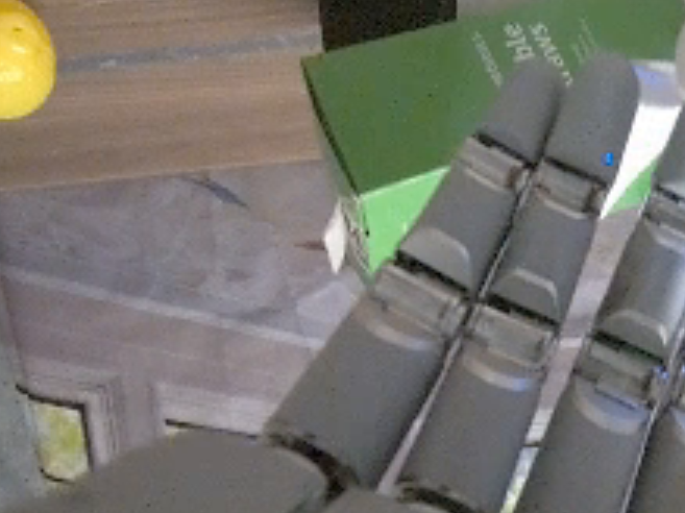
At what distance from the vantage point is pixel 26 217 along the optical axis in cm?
85.1

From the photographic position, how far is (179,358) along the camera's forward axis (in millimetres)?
792

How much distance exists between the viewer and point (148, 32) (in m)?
0.51

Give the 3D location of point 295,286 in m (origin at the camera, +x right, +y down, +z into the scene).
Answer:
(-0.040, 0.030, 0.762)

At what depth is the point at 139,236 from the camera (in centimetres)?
81.4

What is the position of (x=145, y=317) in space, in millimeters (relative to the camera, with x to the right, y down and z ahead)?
(-183, 63, 806)

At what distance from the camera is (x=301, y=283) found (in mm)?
761

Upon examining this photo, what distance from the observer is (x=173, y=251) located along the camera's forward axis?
80.2 centimetres

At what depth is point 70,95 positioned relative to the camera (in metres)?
0.61

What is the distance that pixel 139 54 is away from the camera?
542 millimetres

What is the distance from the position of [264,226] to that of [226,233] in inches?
1.48

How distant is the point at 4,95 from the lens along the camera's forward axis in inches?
17.96

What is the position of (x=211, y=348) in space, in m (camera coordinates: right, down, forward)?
(-0.122, 0.090, 0.783)

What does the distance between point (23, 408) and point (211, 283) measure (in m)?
0.23

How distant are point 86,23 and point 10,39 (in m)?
0.07

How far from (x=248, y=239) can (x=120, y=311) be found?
146 millimetres
